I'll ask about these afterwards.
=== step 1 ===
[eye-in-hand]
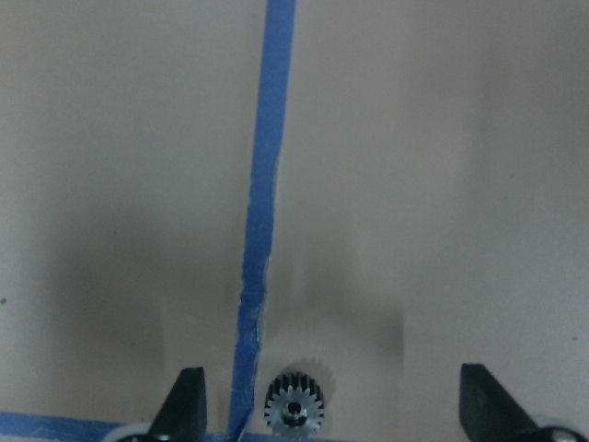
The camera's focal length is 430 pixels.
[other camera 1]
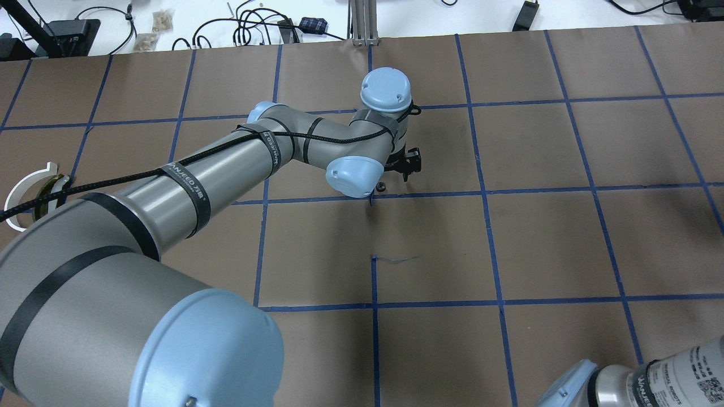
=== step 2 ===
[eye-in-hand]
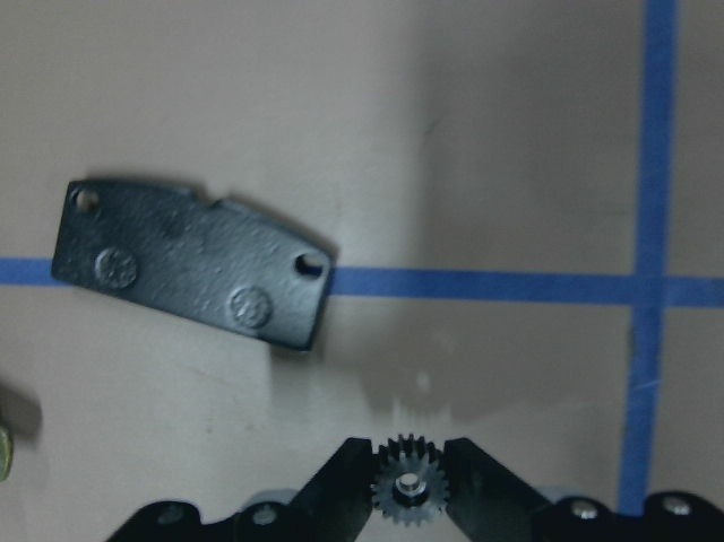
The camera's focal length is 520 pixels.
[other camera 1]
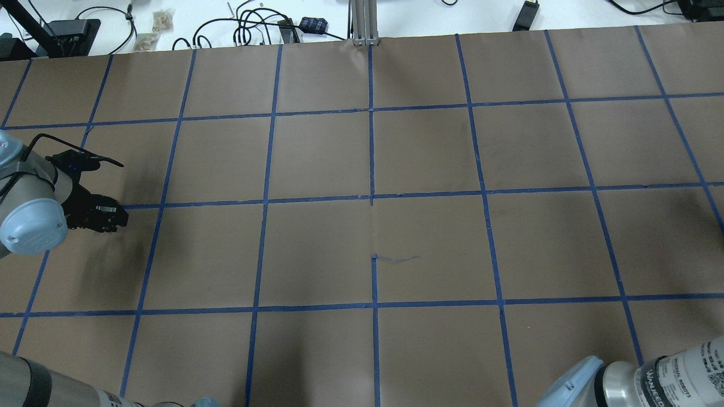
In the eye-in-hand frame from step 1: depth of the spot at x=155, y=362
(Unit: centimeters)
16.3 cm.
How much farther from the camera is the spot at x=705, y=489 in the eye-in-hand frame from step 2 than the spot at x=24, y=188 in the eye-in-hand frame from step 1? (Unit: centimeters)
2.6 cm.
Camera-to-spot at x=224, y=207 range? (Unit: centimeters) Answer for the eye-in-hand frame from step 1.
15.6 cm.
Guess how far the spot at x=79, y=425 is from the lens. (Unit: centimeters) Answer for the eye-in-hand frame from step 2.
19.1 cm.
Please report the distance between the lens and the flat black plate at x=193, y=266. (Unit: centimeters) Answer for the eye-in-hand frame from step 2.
16.8 cm.
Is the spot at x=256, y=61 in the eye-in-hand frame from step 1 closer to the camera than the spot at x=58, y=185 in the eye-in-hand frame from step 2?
Yes.
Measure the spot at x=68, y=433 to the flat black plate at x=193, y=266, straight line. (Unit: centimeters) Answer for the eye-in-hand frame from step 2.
8.5 cm.
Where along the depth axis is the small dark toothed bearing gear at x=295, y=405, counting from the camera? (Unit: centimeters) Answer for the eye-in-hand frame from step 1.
15.9 cm.
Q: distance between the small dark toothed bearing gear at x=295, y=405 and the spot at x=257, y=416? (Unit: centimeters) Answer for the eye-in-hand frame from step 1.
1.8 cm.
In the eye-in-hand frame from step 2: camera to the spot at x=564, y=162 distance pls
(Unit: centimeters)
16.7 cm.
